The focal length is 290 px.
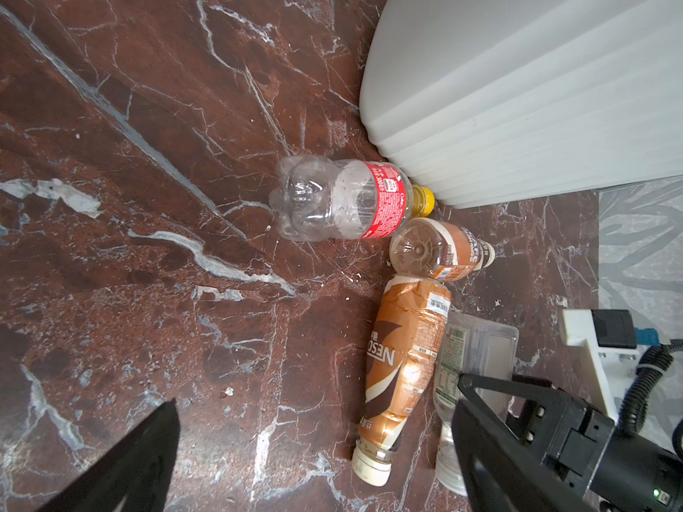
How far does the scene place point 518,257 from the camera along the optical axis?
0.482 meters

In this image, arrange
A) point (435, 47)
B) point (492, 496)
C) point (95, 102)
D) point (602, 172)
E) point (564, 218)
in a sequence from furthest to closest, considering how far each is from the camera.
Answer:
point (564, 218)
point (602, 172)
point (435, 47)
point (95, 102)
point (492, 496)

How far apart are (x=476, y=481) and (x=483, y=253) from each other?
0.292 m

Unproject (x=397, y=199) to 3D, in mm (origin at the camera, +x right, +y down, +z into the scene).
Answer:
(43, -42, 234)

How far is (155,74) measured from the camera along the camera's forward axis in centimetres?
19.0

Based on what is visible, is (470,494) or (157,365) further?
(157,365)

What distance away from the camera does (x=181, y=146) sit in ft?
0.643

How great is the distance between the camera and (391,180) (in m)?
0.233

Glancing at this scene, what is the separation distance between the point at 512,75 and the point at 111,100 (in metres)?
0.253

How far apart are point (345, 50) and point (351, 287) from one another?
227mm

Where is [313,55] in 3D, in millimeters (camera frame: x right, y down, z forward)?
(-29, -180, 273)

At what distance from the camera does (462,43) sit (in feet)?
0.641

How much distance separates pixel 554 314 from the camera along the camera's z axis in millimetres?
542

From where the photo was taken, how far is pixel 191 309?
7.56 inches

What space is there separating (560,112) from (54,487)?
36.3 cm

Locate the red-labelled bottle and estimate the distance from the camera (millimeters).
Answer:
(341, 199), 206 millimeters

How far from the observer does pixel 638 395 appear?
9.96 inches

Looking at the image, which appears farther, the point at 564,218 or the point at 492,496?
the point at 564,218
